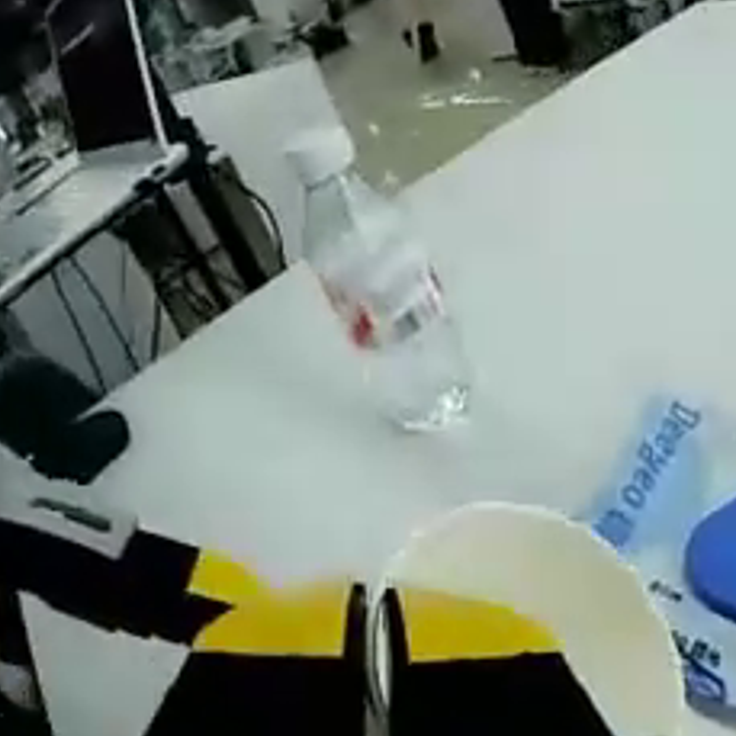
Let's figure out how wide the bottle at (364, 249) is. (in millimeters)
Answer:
about 53 millimeters
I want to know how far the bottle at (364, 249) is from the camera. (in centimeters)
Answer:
about 34.0 centimeters
